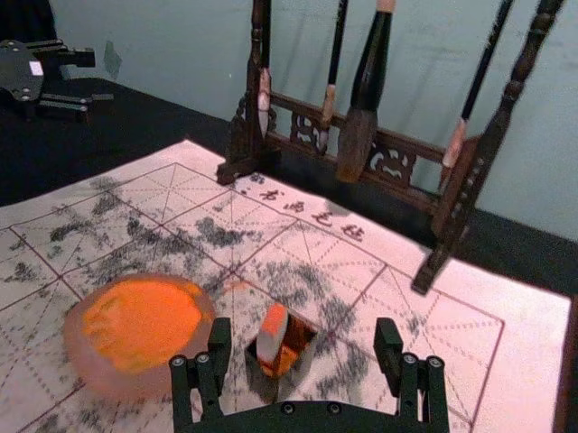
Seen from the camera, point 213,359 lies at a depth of 0.142 metres.
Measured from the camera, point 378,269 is 0.319 metres away.
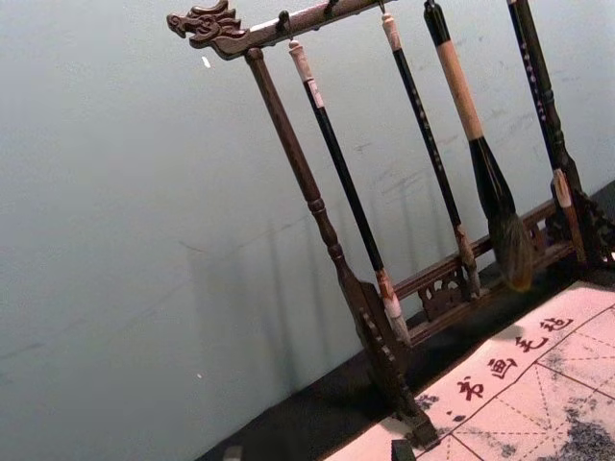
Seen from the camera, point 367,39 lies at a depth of 0.405 metres.
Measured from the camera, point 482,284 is 0.346 metres away.
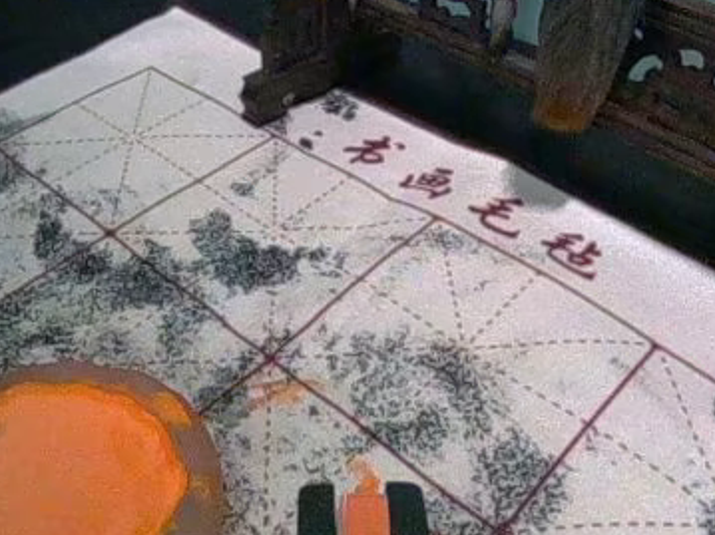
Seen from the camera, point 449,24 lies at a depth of 0.338 metres.
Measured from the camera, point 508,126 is 0.385 metres away.
